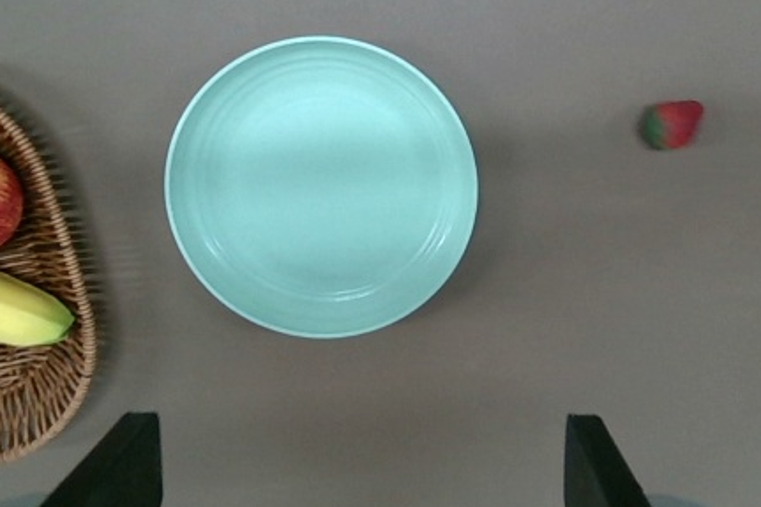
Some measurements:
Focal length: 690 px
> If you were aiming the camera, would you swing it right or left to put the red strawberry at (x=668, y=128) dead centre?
Right
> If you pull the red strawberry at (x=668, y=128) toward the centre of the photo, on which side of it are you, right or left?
Left
